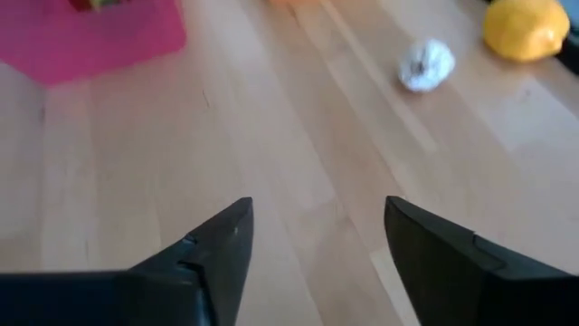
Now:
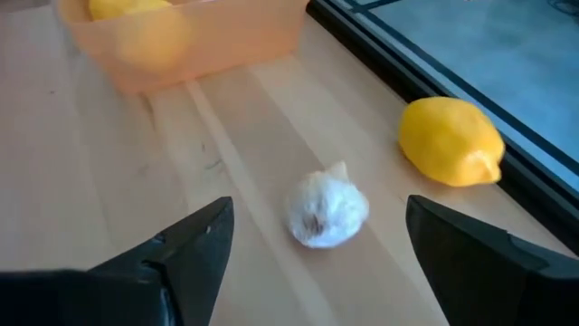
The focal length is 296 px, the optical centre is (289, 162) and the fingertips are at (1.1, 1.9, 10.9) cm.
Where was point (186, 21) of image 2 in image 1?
out of view
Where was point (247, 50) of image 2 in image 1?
out of view
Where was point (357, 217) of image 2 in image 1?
[447, 64]
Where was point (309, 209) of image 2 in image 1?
[416, 59]
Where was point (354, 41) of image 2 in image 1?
out of view
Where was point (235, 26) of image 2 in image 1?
out of view
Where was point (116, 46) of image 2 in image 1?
out of view
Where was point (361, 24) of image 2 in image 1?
out of view
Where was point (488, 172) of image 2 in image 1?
[551, 42]
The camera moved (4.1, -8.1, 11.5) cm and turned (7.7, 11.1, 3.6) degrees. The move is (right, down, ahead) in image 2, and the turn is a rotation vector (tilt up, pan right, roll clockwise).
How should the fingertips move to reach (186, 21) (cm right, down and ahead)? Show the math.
In image 1: out of view, so can't triangulate
Depth by eye ≈ 20.9 cm
Right of the camera = (x - centre x) * depth / focal length = (186 - 289) * 20.9 / 296 = -7.3 cm
Down from the camera = (y - centre y) * depth / focal length = (21 - 162) * 20.9 / 296 = -10.0 cm
From the fingertips = (right, down, depth) - fingertips = (-7.3, -10.0, 20.9) - (1.1, 1.9, 10.9) = (-8.4, -11.9, 10.0) cm
Would the fingertips close on that exact spot? no
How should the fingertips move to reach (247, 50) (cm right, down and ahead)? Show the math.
In image 1: out of view, so can't triangulate
Depth by eye ≈ 25.5 cm
Right of the camera ≈ -3.6 cm
Down from the camera ≈ -9.8 cm
From the fingertips = (right, down, depth) - fingertips = (-3.6, -9.8, 25.5) - (1.1, 1.9, 10.9) = (-4.7, -11.7, 14.6) cm
Would the fingertips close on that exact spot? no
